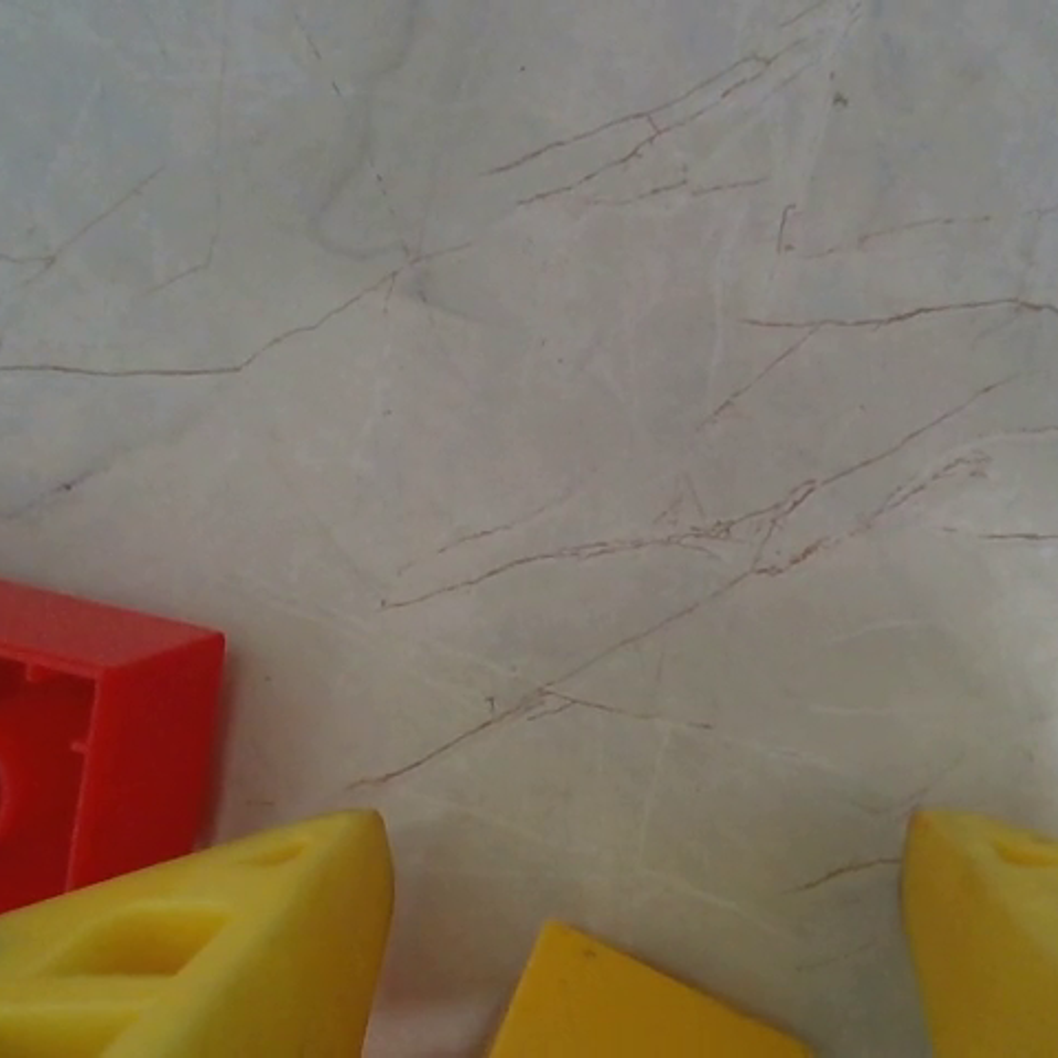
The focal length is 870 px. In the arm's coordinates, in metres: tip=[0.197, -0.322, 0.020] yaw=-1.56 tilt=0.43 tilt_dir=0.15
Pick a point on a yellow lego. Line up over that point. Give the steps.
Yellow lego: at (640, 1010)
Going straight down, the gripper lands at: (646, 846)
Error right in the picture ~ -0.001 m
Error up in the picture ~ -0.015 m
Picture right, in the arm's axes = (cos(yaw), sin(yaw)) = (cos(-1.56), sin(-1.56)) = (0.011, -1.000)
Picture up, in the arm's axes = (-sin(yaw), cos(yaw)) = (1.000, 0.011)
Move = error right * picture right + error up * picture up = -0.001 * (0.011, -1.000) + (-0.015) * (1.000, 0.011) = (-0.015, 0.001) m
Target = tip + move = (0.197, -0.322) + (-0.015, 0.001) = (0.182, -0.321) m
Length of the move = sqrt((-0.015)**2 + 0.001**2) = 0.015 m
Lined up before the move (within 0.02 m)? 0.015 < 0.02, so yes
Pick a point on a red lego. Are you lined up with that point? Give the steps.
Red lego: at (56, 739)
Going straight down, the gripper lands at: (646, 846)
Error right in the picture ~ -0.059 m
Error up in the picture ~ 0.016 m
Picture right, in the arm's axes = (cos(yaw), sin(yaw)) = (cos(-1.56), sin(-1.56)) = (0.011, -1.000)
Picture up, in the arm's axes = (-sin(yaw), cos(yaw)) = (1.000, 0.011)
Move = error right * picture right + error up * picture up = -0.059 * (0.011, -1.000) + 0.016 * (1.000, 0.011) = (0.015, 0.059) m
Target = tip + move = (0.197, -0.322) + (0.015, 0.059) = (0.212, -0.263) m
Length of the move = sqrt(0.015**2 + 0.059**2) = 0.061 m
Lined up (within 0.02 m)? 0.061 >= 0.02, so no
